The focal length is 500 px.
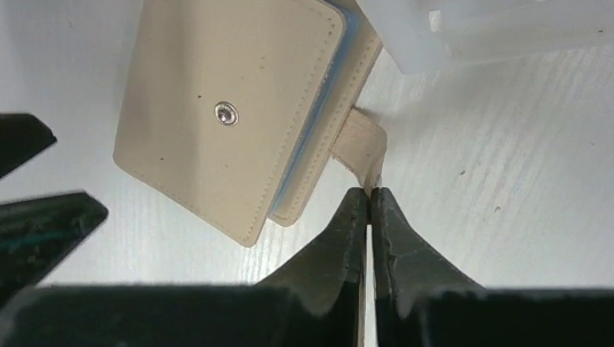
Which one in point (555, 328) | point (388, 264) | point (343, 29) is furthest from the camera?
point (343, 29)

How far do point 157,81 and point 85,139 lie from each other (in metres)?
0.07

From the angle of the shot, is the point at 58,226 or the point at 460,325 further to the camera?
the point at 58,226

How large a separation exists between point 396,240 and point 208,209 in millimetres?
115

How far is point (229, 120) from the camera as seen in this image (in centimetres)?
17.8

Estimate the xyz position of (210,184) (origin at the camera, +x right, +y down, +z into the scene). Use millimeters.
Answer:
(-35, 4, 194)

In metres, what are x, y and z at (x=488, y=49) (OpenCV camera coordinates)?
(0.062, -0.042, 0.160)

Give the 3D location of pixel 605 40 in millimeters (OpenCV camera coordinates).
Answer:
(97, -43, 147)

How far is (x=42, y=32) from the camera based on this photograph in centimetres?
21.1

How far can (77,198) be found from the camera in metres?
0.16

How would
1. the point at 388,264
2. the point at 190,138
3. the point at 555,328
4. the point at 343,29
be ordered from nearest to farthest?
the point at 555,328, the point at 388,264, the point at 343,29, the point at 190,138

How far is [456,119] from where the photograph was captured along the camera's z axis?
0.576ft

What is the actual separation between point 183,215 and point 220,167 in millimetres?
59

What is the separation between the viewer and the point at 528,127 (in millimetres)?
169

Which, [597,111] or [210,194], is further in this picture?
[210,194]

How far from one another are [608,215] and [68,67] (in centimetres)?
22.4

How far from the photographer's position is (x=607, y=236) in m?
0.18

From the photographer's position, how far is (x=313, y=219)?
21.6 cm

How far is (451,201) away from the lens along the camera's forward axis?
0.19 metres

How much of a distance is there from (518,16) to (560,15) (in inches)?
0.52

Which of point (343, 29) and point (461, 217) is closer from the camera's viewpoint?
point (343, 29)

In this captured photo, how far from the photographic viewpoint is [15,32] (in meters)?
0.21
